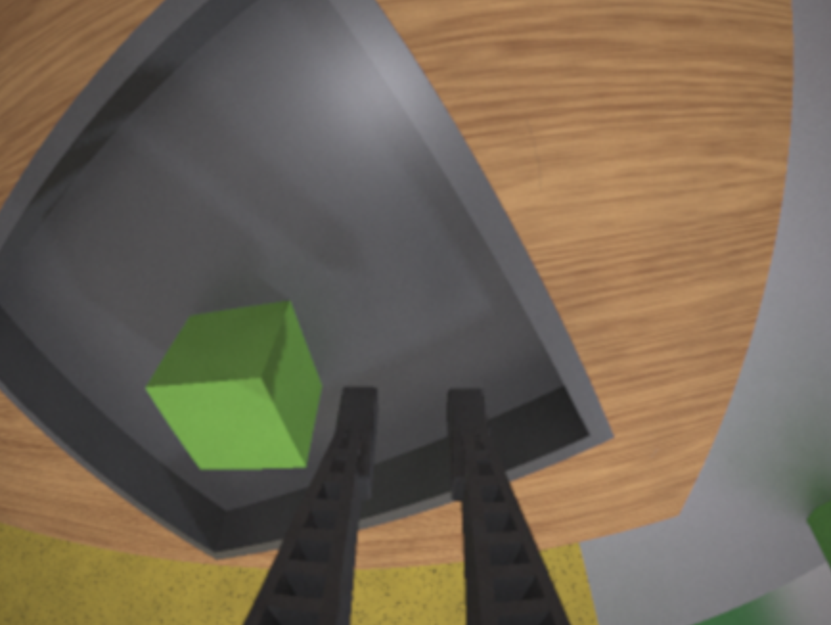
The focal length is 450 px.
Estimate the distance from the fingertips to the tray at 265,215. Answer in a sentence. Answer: From the fingertips, the distance to the tray comes to 6.0 cm.
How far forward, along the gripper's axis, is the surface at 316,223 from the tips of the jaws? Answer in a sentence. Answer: Only counting the approach direction, the surface at 316,223 is forward of the fingertip plane by 2.2 cm.
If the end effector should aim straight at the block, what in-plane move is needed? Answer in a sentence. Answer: Pointing the fingers straight at the block calls for a shift of 3.9 cm left and 1.2 cm up.
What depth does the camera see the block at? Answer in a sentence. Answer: The distance between the camera and the block comes out to 9.8 cm.
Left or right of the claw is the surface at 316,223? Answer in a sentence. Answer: Horizontally, the surface at 316,223 is offset from the gripper to the left.
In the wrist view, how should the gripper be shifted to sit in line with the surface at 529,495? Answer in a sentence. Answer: Getting the TCP in line with the surface at 529,495 takes 5.2 cm right and 8.8 cm down.
